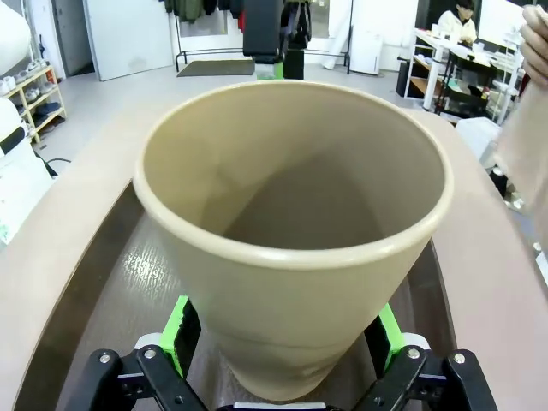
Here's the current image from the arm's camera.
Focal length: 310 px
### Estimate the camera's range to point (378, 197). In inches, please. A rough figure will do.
4 inches

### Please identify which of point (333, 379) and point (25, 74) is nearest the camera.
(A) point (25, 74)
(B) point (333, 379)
B

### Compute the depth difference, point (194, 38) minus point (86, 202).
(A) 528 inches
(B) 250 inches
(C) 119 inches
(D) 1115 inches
C

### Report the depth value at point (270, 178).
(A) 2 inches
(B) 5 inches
B

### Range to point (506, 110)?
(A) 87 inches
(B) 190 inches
A

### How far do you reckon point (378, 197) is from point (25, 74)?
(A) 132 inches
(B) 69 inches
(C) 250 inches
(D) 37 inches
A

